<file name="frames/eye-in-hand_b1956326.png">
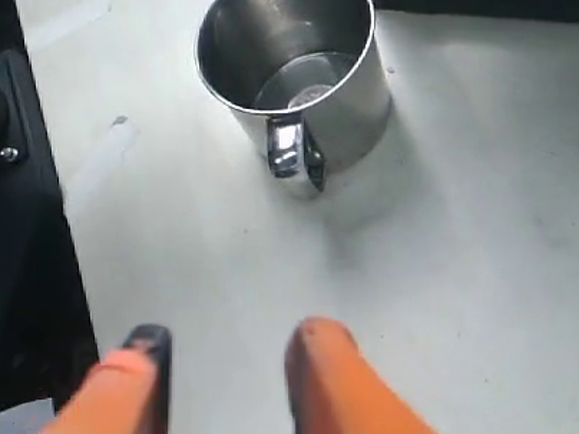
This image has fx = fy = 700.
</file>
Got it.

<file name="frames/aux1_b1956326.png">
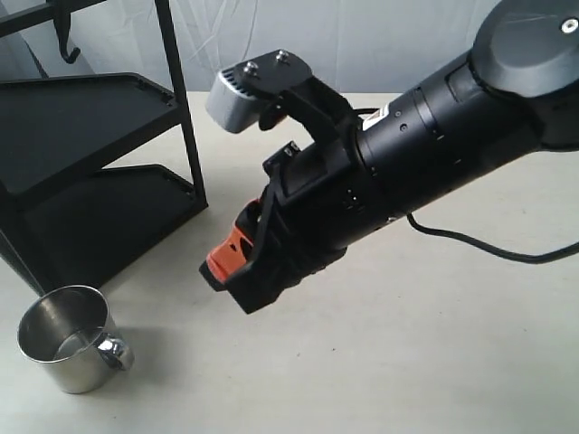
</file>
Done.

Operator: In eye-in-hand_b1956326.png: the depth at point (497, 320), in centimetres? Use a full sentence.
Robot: Point (497, 320) has a depth from the camera of 32.1 centimeters.
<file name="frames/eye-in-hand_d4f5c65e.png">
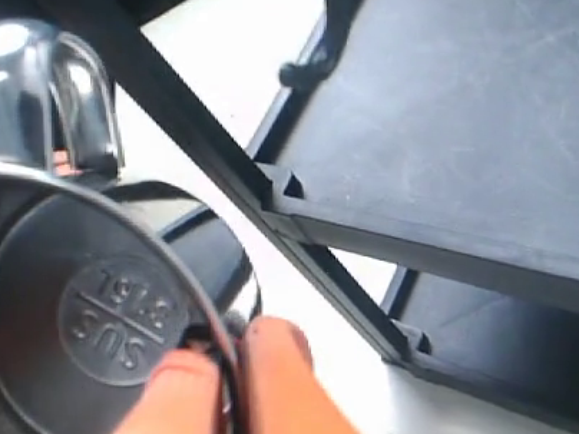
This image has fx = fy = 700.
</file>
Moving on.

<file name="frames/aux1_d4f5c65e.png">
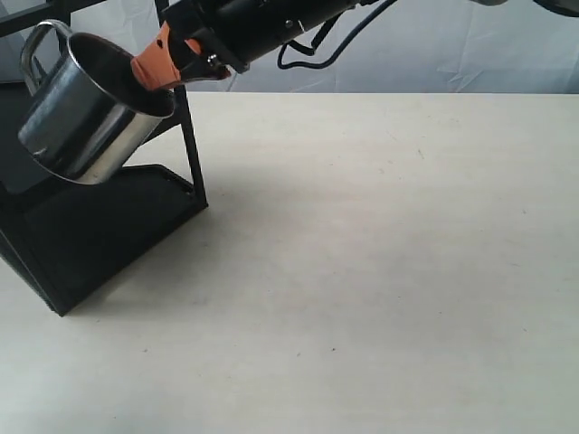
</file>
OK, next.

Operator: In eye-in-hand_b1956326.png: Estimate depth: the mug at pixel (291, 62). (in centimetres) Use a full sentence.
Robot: Seen from the camera, the mug at pixel (291, 62) lies at a depth of 39.3 centimeters.
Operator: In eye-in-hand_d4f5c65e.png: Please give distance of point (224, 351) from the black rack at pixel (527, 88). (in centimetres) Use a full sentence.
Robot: From point (224, 351) to the black rack at pixel (527, 88) it is 21.4 centimeters.
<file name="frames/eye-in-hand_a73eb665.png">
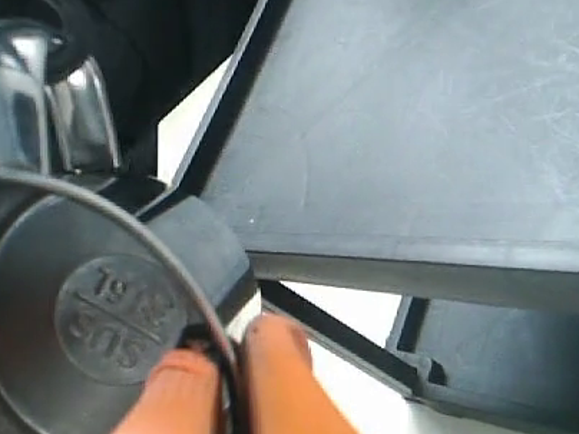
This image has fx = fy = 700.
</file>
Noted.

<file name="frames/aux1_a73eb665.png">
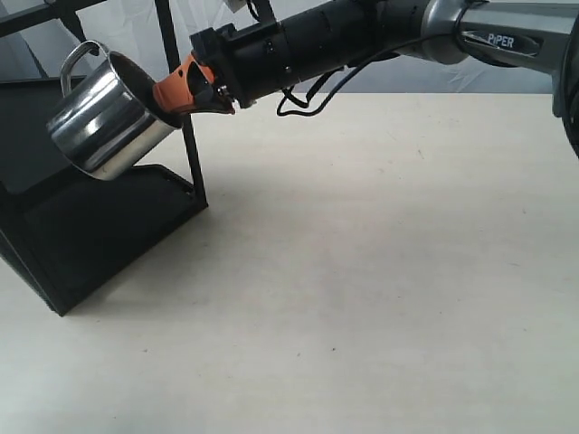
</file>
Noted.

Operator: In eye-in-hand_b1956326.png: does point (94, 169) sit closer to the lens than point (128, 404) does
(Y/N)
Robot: N
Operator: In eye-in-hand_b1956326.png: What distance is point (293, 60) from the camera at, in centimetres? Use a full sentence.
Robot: From the lens, point (293, 60) is about 39.3 centimeters away.
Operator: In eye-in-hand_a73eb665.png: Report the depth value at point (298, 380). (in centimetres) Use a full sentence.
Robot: From the look of it, point (298, 380) is 9.5 centimeters from the camera.
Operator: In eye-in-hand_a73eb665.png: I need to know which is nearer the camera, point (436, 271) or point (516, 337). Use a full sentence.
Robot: Looking at point (436, 271) and point (516, 337), what sits nearer the lens is point (436, 271).
